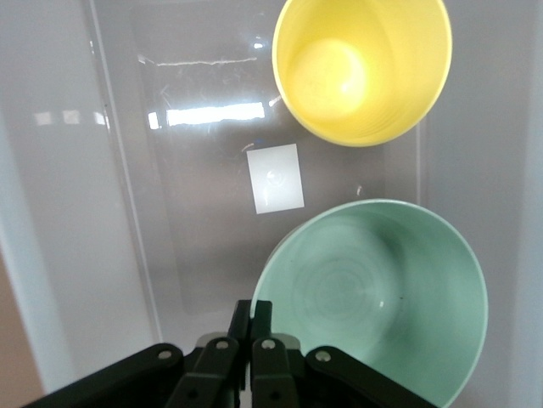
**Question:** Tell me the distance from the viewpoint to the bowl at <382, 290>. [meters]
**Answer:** 0.205 meters

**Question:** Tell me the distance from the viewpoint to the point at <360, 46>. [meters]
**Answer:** 0.204 meters

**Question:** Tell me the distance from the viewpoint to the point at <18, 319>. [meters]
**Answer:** 0.252 meters

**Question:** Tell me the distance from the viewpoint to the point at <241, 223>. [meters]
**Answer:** 0.245 meters

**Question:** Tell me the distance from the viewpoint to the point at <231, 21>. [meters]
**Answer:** 0.215 meters

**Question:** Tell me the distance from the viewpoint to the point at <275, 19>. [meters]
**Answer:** 0.215 meters

